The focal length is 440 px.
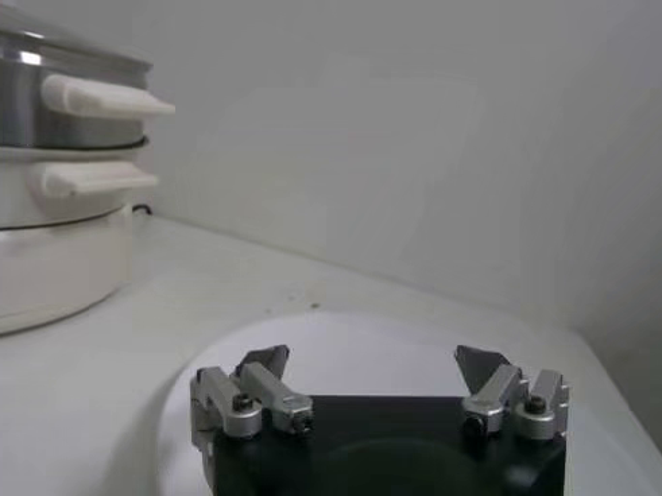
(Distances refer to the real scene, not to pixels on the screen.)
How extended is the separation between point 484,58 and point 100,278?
19.24 inches

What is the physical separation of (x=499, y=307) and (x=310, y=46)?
0.44 meters

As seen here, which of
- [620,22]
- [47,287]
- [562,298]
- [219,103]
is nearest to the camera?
[47,287]

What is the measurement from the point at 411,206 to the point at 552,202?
0.18 m

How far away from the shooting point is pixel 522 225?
0.57 metres

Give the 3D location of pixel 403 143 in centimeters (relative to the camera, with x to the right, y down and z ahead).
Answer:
(9.7, -13.9, 58.4)

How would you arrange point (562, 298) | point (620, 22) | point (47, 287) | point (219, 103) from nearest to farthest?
point (47, 287) → point (620, 22) → point (562, 298) → point (219, 103)

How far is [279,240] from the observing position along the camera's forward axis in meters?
0.67

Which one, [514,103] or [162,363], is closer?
[162,363]

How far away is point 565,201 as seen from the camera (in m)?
0.55

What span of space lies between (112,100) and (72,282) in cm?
15.6

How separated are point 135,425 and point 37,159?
0.19 metres

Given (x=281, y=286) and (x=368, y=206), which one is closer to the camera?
(x=281, y=286)

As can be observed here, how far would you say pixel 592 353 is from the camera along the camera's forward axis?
0.53 metres

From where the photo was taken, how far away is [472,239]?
23.33 inches

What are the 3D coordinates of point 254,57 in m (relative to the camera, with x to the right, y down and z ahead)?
(-0.105, -0.262, 0.613)

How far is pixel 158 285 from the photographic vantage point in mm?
489

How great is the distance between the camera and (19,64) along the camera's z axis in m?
0.29

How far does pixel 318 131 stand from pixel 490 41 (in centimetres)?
24.4

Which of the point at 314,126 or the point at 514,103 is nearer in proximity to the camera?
the point at 514,103

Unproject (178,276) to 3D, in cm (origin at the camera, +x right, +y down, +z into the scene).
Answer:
(-17.5, 3.3, 51.7)

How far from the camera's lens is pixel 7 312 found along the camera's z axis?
13.25 inches

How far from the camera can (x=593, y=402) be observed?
427 mm
